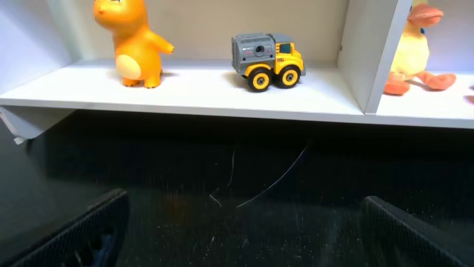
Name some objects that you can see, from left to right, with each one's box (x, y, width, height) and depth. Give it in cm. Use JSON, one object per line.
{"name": "orange dinosaur figurine", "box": [94, 0, 80, 88], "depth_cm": 33.2}
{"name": "yellow toy truck", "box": [232, 33, 74, 59], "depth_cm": 31.3}
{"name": "yellow plush duck", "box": [384, 3, 72, 93], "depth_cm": 31.1}

